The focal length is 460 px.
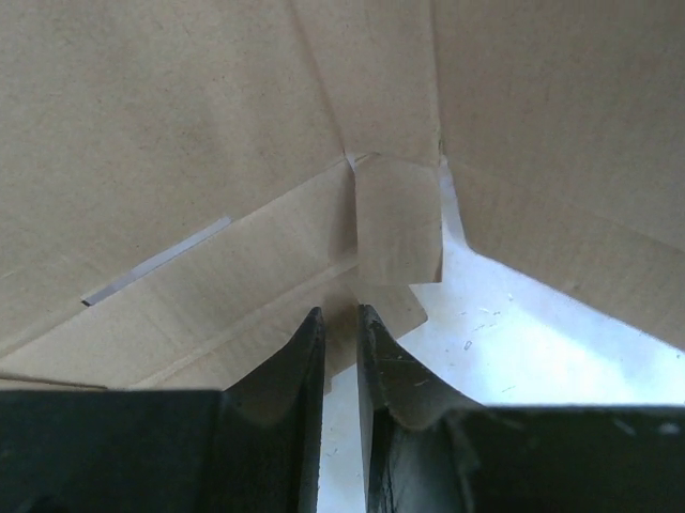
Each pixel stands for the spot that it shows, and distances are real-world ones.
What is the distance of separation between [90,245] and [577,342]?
15.5cm

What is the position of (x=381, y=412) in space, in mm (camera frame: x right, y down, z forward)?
(6, 24, 71)

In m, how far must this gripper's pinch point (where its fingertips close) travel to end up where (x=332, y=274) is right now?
0.016

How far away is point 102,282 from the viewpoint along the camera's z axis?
0.135 m

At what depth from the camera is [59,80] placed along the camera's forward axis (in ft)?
0.306

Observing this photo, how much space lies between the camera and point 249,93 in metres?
0.118

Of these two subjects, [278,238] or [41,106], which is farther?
[278,238]

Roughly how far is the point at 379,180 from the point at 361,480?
99 millimetres

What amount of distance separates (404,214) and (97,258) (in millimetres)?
88

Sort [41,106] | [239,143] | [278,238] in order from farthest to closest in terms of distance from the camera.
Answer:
[278,238]
[239,143]
[41,106]

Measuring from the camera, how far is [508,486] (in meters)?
0.030

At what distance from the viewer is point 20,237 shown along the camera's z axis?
112 mm

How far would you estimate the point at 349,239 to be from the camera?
15.6cm

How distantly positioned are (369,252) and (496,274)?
1.87 inches

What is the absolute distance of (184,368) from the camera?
16.0cm

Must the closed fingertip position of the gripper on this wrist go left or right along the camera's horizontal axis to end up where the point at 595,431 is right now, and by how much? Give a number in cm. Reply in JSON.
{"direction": "right", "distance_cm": 1.7}

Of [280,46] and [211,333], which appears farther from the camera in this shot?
[211,333]

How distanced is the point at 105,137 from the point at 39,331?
0.215 feet

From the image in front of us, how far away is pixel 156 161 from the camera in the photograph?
0.388 ft

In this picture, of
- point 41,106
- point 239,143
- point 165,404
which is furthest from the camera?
point 239,143

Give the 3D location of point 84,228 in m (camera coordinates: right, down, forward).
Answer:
(-0.067, -0.007, 0.120)

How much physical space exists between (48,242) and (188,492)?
0.361ft

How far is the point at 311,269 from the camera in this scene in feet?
0.513

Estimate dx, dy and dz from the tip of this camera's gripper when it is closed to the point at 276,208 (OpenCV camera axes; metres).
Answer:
(-0.021, -0.035, -0.001)

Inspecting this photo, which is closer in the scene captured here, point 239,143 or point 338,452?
point 239,143

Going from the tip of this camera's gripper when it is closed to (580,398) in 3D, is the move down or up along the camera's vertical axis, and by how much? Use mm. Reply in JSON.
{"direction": "down", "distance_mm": 28}

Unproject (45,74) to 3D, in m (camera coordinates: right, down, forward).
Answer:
(-0.059, -0.036, 0.091)
